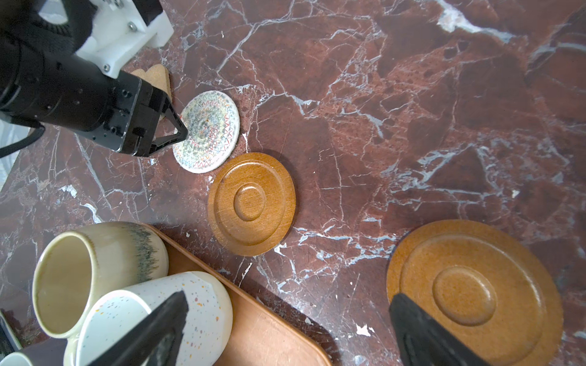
Input: 8 cm — is the wooden disc located at (472, 291) closer than that to the camera?
Output: No.
Input: From the camera's point of view, which is nearer: the spot at (48, 215) or the beige mug located at (105, 252)?
Output: Looking at the spot at (48, 215) and the beige mug located at (105, 252), what sits nearer the lens is the beige mug located at (105, 252).
Input: i need the depth for the spot at (358, 181)
Report lengths in centimeters.
Output: The estimated depth of the spot at (358, 181) from the camera is 20.8 cm.
